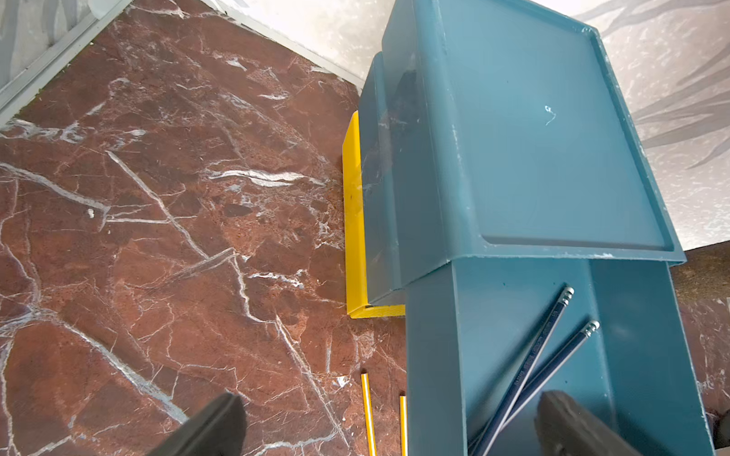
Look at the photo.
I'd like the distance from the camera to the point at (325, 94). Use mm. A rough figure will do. 437 millimeters.
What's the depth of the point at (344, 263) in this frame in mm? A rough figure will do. 362 millimeters.
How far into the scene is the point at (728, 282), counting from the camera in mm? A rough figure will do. 266 millimeters.
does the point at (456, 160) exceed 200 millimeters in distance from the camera No.
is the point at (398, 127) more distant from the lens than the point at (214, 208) No.
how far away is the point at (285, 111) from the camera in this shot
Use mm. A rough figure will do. 409 millimeters.
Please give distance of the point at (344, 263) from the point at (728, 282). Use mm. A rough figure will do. 387 millimeters.
